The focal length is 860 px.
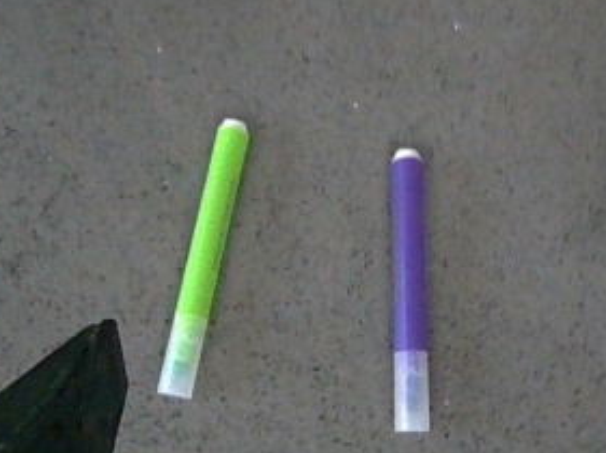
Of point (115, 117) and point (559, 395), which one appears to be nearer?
point (559, 395)

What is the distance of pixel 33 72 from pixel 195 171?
0.098 meters

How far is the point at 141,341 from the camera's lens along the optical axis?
398 mm

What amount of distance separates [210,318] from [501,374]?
135mm

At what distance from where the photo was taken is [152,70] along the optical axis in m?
0.437

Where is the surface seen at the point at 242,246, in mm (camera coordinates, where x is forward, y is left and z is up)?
(410, 28, -9)

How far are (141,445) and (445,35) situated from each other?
0.812 feet

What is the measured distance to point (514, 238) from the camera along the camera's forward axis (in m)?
0.409

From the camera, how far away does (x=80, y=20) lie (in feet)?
1.464

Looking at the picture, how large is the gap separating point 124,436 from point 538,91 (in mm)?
258

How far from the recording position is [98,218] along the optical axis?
41.5 centimetres

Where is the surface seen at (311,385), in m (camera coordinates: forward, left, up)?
(0.392, -0.005, -0.071)

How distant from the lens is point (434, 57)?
0.437 metres

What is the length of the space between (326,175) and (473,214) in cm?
7.4

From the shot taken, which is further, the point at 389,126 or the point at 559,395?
the point at 389,126

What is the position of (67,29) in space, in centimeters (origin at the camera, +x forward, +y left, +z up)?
(44.5, 11.9, 10.1)

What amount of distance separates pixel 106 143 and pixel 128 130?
0.039 feet

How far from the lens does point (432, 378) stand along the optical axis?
0.392 m

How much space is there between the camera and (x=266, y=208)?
0.416 m

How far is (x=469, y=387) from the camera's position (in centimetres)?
39.0

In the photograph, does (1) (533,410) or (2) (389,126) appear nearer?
(1) (533,410)
